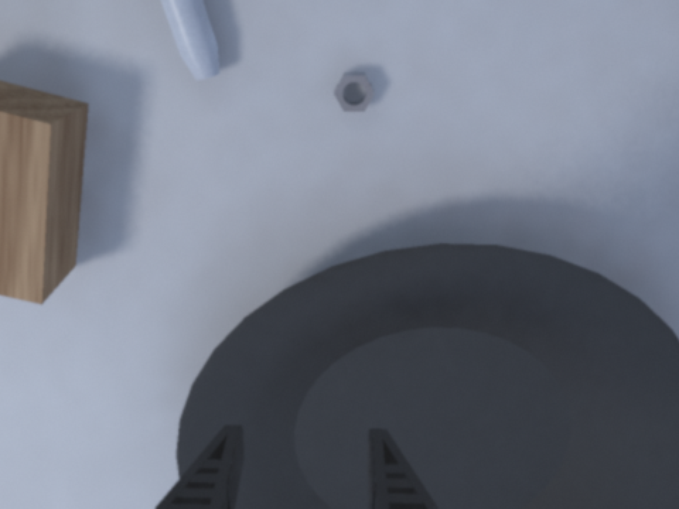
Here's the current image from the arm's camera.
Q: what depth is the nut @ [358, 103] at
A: 0.162 meters.
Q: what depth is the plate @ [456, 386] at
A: 0.205 meters.
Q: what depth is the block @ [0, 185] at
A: 0.153 meters.
